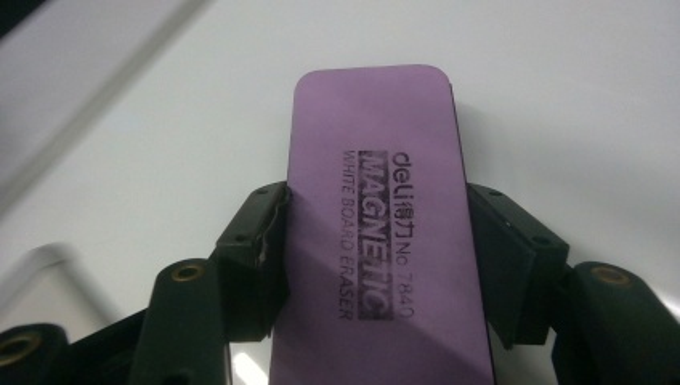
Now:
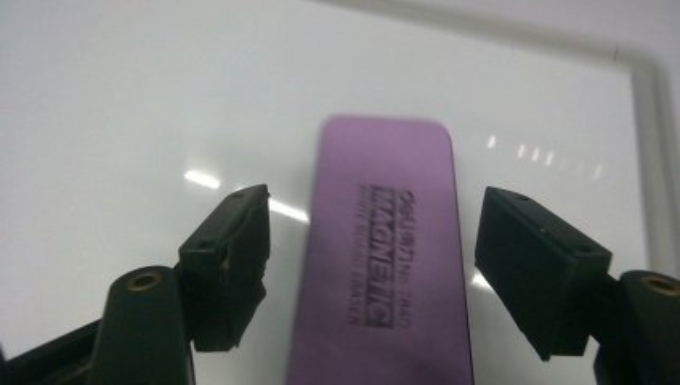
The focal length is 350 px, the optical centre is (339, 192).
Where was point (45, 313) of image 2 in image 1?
out of view
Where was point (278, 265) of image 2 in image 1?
out of view
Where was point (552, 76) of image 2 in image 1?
out of view
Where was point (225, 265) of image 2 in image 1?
on the gripper
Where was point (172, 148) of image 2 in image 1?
hidden
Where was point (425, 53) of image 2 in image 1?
out of view
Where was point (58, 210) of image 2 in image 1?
hidden
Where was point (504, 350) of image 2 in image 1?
out of view
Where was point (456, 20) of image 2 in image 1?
out of view
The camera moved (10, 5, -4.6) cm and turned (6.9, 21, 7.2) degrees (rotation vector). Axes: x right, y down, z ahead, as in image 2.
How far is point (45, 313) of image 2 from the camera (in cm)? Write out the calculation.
Same point in image 1: out of view, so can't triangulate
Depth: about 13.0 cm
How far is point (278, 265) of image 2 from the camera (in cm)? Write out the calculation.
Same point in image 1: out of view, so can't triangulate
Depth: about 14.1 cm
